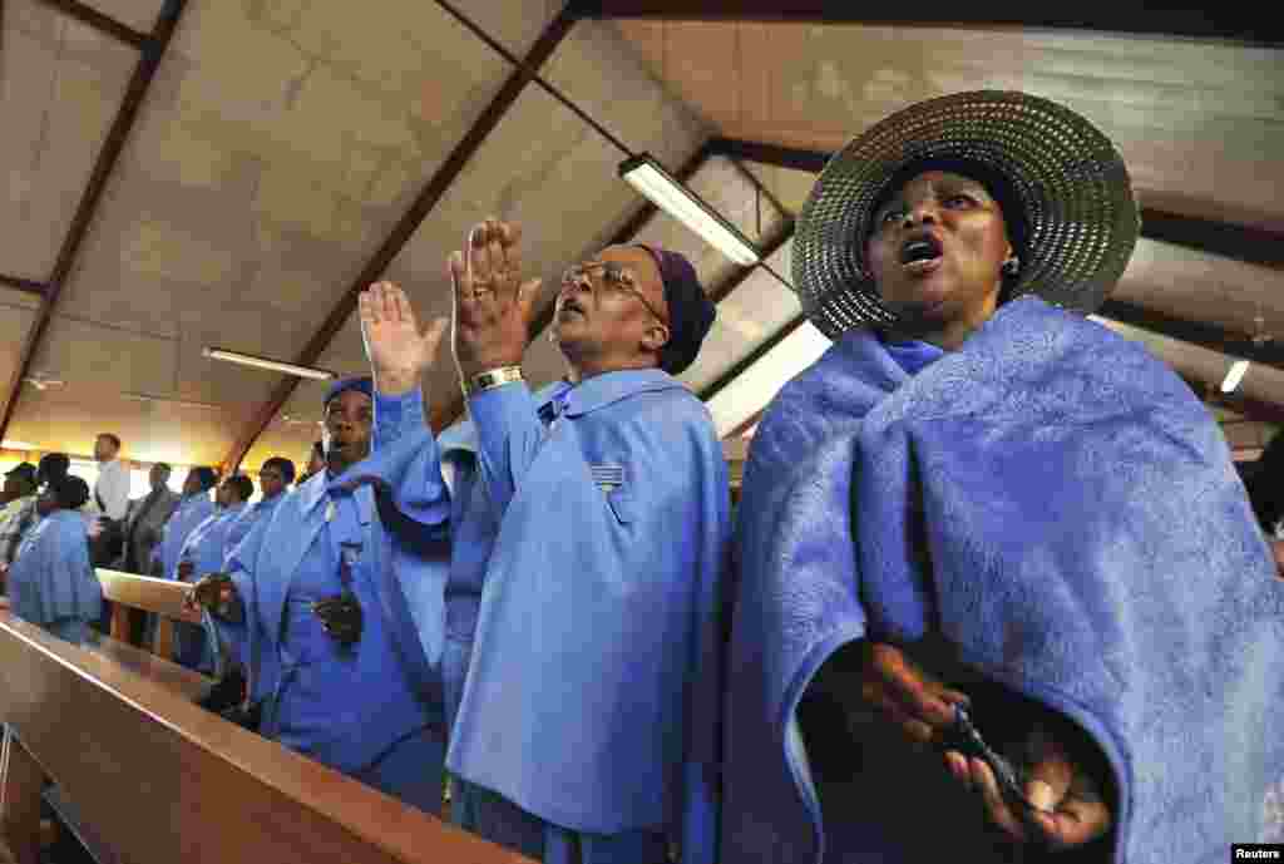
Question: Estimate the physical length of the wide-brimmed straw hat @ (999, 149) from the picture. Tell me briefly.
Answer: Somewhere around 0.4 m.

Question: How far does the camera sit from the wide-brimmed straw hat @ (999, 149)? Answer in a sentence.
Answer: That's 1.0 m.

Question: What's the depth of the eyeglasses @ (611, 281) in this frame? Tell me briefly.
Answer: About 1.2 m.

